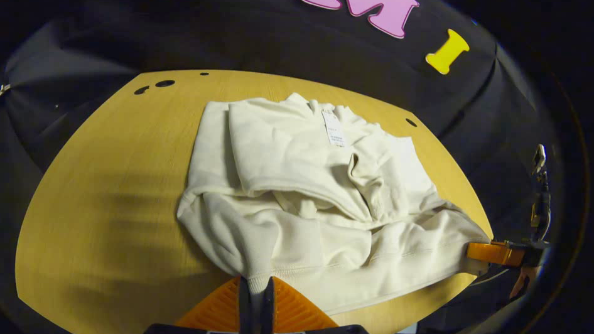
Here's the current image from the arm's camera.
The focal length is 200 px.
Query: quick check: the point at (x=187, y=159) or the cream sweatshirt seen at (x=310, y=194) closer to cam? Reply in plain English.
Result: Between the cream sweatshirt seen at (x=310, y=194) and the point at (x=187, y=159), the nearer to the camera turns out to be the cream sweatshirt seen at (x=310, y=194).
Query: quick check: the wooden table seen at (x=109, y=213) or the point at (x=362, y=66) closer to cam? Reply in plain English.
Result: Between the point at (x=362, y=66) and the wooden table seen at (x=109, y=213), the nearer to the camera turns out to be the wooden table seen at (x=109, y=213).
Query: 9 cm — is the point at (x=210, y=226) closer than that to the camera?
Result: No.
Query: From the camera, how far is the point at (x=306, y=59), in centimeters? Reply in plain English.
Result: Seen from the camera, the point at (x=306, y=59) lies at a depth of 54.1 cm.
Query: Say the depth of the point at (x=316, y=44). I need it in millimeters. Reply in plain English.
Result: The distance from the camera to the point at (x=316, y=44) is 482 mm.
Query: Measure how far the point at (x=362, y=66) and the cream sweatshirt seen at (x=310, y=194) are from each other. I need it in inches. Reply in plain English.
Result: distance from the point at (x=362, y=66) to the cream sweatshirt seen at (x=310, y=194) is roughly 23.1 in
